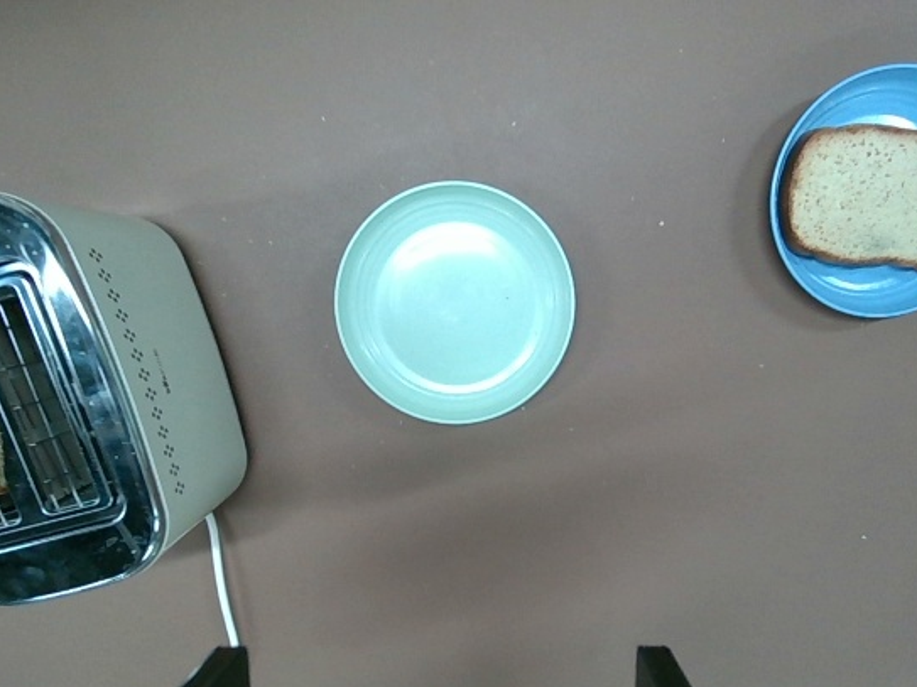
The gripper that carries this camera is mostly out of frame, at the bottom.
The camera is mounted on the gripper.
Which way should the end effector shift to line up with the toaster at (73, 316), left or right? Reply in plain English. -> Relative to my fingers, the toaster at (73, 316) is on my left.
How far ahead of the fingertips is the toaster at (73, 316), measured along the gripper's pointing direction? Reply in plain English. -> Only counting the approach direction, the toaster at (73, 316) is forward of the fingertip plane by 22.7 centimeters.
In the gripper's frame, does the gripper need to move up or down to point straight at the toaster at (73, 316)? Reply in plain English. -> For pointing at the toaster at (73, 316), the required vertical shift in the gripper frame is up.
